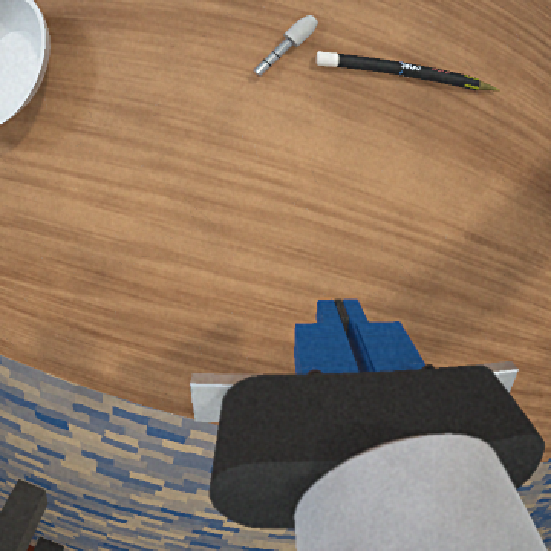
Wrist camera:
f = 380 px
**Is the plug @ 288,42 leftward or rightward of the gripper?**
left

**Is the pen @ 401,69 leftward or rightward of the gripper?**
right

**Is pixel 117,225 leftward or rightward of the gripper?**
left

